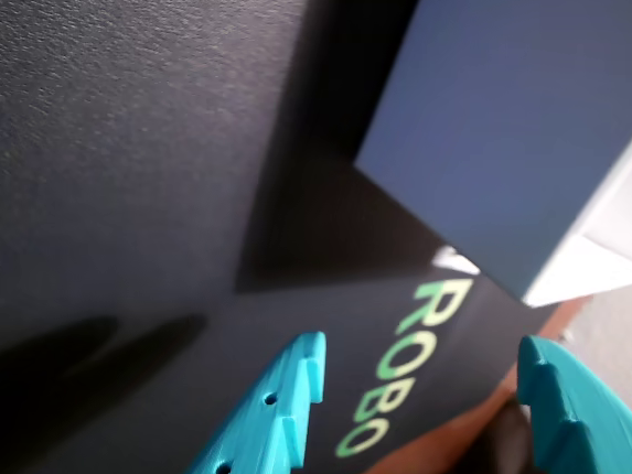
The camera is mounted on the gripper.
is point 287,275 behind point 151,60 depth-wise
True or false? true
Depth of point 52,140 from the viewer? Roughly 7.5 centimeters.
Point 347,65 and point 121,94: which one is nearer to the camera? The closer one is point 121,94.
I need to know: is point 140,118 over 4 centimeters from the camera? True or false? true
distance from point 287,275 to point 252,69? It comes to 6.5 centimeters.
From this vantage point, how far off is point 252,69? The depth is 9.0 centimeters.
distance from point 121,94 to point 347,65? Looks like 5.6 centimeters.
